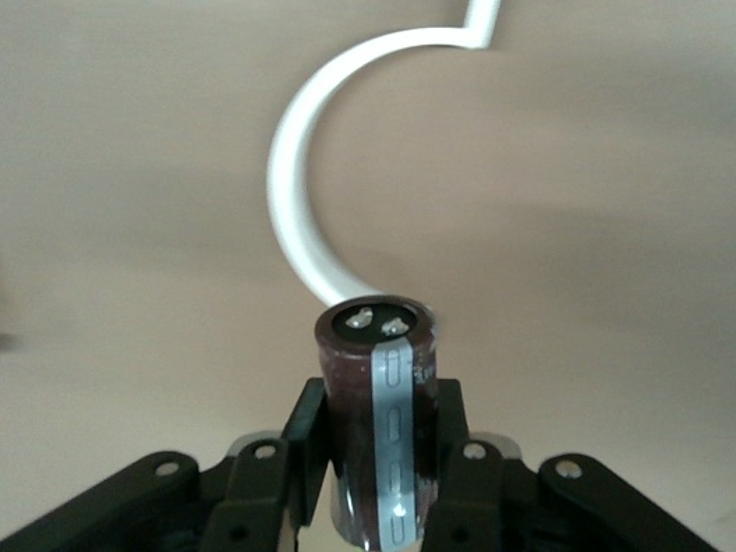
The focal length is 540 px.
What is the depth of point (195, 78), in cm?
28.1
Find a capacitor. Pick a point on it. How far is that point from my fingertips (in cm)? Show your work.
Where the fingertips would meet: at (381, 427), depth ≈ 16.4 cm
Capacitor: at (375, 339), depth ≈ 12.4 cm
Forward = object depth − fingertip depth = 12.4 − 16.4 = -4.0 cm
Right of the fingertips ≈ 0.1 cm
Down from the fingertips ≈ -3.6 cm
Total distance = √(forward² + right² + down²) = √((-4.0)² + 0.1² + (-3.6)²) = 5.4 cm
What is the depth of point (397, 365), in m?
0.121
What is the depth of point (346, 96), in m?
0.278
